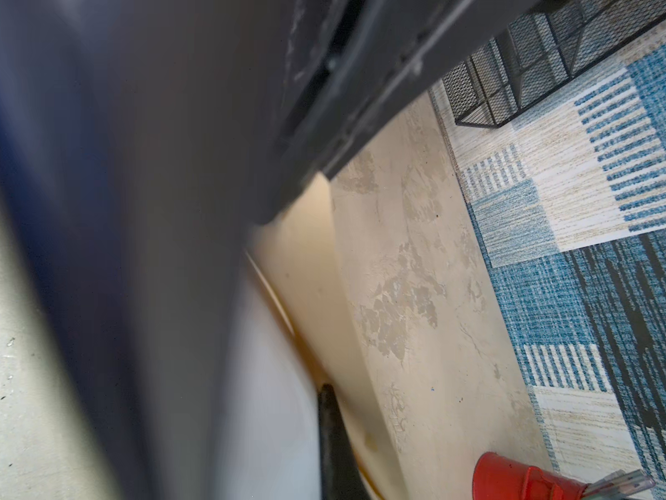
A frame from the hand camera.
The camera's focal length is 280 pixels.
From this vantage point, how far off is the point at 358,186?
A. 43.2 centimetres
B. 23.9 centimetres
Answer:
A
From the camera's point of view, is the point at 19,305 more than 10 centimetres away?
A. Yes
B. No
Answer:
A
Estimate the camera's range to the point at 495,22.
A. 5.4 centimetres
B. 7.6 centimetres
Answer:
A
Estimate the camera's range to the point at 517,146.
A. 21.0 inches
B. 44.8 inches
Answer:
A
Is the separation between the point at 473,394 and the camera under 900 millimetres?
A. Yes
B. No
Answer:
A
